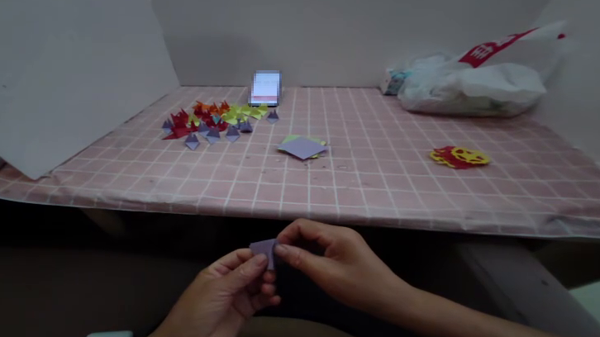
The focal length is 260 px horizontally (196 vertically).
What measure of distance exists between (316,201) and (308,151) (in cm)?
14.9

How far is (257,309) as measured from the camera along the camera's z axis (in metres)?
0.24

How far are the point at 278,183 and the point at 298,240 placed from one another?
0.18 m

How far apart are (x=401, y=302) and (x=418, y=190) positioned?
254 millimetres

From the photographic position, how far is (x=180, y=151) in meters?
0.47

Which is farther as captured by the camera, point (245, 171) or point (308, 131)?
point (308, 131)

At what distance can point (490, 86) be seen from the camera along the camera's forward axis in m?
0.57

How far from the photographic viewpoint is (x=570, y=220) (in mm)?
386

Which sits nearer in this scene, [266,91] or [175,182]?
[175,182]

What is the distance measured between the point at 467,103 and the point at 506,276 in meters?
0.49

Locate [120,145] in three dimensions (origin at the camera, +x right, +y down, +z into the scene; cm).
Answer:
(-37.1, -6.5, 49.0)

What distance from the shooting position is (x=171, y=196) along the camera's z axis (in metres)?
0.37

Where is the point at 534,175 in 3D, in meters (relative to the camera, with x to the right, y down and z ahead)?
(0.375, 0.017, 0.475)

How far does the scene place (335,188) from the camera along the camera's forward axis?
0.41 m

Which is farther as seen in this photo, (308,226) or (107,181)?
(107,181)

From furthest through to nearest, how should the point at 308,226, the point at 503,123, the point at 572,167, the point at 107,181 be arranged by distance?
the point at 503,123, the point at 572,167, the point at 107,181, the point at 308,226

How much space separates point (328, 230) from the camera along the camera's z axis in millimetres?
228

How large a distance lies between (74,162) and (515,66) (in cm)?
91.4

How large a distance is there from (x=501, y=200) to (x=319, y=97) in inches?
20.53

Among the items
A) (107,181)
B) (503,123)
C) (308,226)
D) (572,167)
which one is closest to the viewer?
(308,226)

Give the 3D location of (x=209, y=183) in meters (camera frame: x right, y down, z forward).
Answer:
(-0.146, 0.033, 0.396)

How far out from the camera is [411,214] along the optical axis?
37.1 cm

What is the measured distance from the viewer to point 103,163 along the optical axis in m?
0.43
